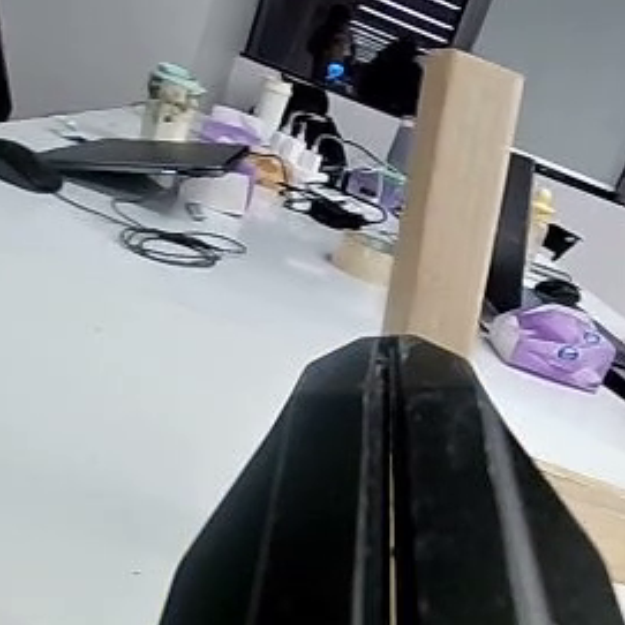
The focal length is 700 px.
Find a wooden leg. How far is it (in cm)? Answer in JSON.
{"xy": [469, 93], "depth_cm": 15.8}
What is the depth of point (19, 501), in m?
0.308
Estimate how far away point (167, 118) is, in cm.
115.4
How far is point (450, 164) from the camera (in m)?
0.159
